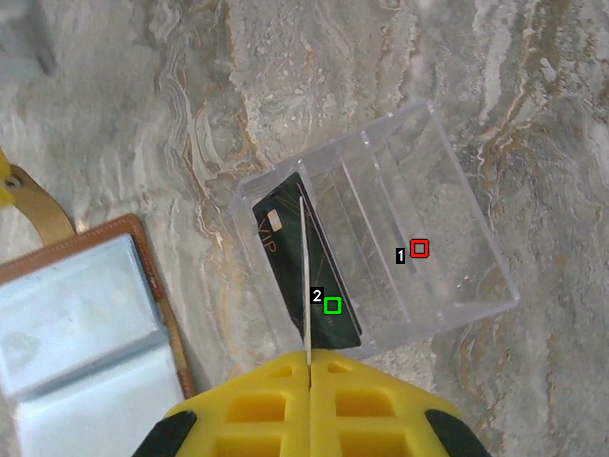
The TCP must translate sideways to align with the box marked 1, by 3 in to the right.
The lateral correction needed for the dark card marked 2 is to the right.
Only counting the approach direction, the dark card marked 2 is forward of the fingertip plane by 3 in.
